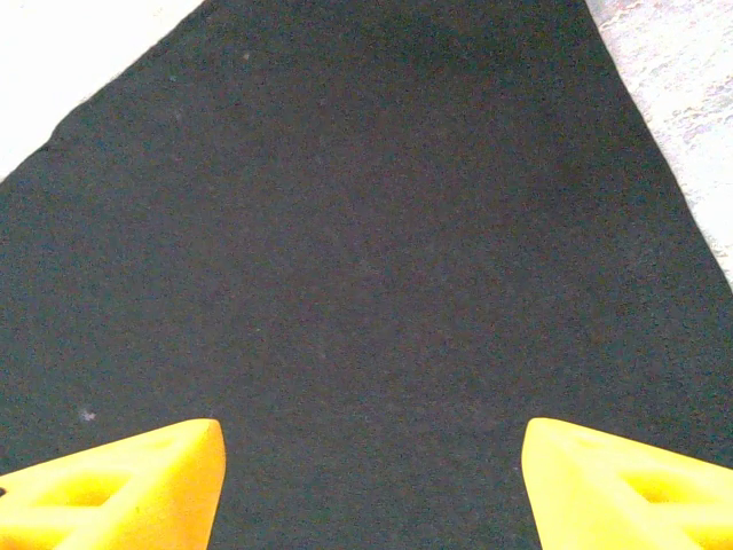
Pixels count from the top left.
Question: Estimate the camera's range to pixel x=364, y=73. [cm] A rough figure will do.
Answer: 16 centimeters.

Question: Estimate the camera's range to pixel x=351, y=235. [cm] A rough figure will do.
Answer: 17 centimeters.

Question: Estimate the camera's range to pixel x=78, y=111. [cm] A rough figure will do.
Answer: 20 centimeters.

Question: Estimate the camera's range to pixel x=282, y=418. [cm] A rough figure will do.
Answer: 20 centimeters.

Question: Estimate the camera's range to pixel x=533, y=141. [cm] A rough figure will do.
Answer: 14 centimeters.

